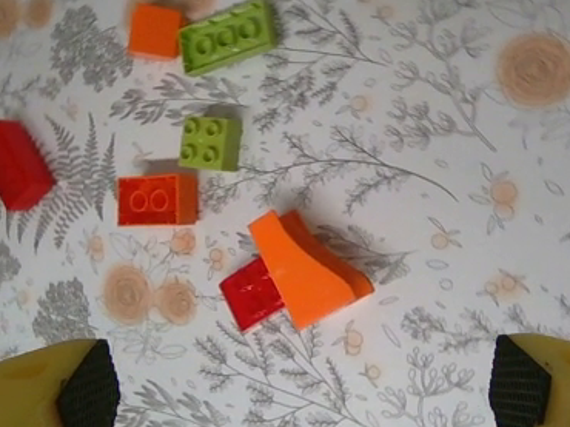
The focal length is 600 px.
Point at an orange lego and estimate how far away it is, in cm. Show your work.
Pixel: (318, 282)
Edges: (285, 214), (335, 309)
Span in pixels = sqrt((335 - 285)**2 + (309 - 214)**2) = 107 px
True span ~ 6.0 cm
Distance from the camera = focal length * true span / span in pixels = 600 * 6.0 / 107 = 33.6 cm
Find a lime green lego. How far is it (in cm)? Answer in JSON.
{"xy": [239, 34], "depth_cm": 37.5}
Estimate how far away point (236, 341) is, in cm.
36.6
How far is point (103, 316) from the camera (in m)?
0.41
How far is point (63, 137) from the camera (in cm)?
44.2
